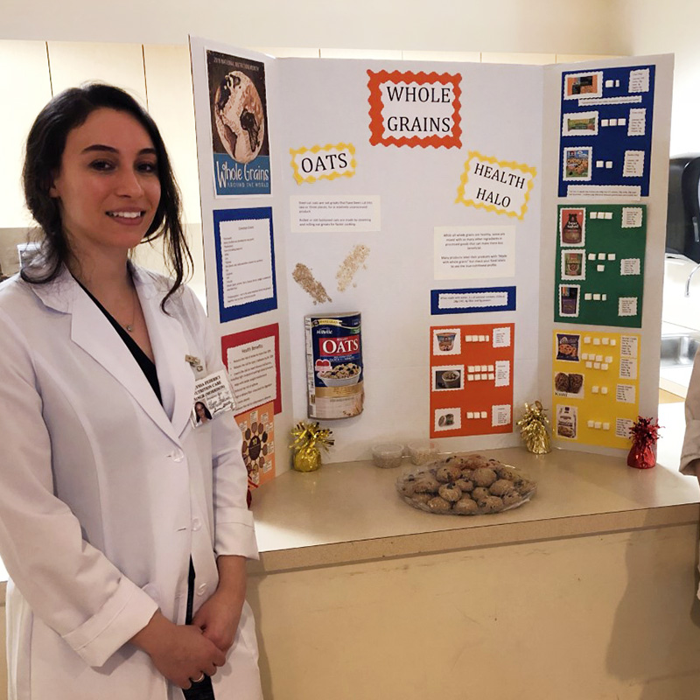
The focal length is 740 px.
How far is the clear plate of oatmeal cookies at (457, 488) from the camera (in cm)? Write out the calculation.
Opposite edges: (397, 485), (535, 485)
True size ≈ 30.4 cm
Apparent size = 535 - 397 = 138 px
Distance from the camera = focal length * true size / apparent size = 740 * 30.4 / 138 = 163.0 cm
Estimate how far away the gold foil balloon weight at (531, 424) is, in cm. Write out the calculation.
Opposite edges: (527, 403), (541, 455)
True size ≈ 14.1 cm
Apparent size = sqrt((541 - 527)^2 + (455 - 403)^2) = 54 px
Distance from the camera = focal length * true size / apparent size = 740 * 14.1 / 54 = 193.2 cm
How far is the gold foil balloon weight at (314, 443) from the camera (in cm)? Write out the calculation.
Opposite edges: (310, 420), (310, 472)
True size ≈ 12.7 cm
Apparent size = 472 - 420 = 52 px
Distance from the camera = focal length * true size / apparent size = 740 * 12.7 / 52 = 180.7 cm
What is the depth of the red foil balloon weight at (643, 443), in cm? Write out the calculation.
Opposite edges: (646, 417), (640, 469)
True size ≈ 13.0 cm
Apparent size = sqrt((646 - 640)^2 + (469 - 417)^2) = 52 px
Distance from the camera = focal length * true size / apparent size = 740 * 13.0 / 52 = 185.0 cm
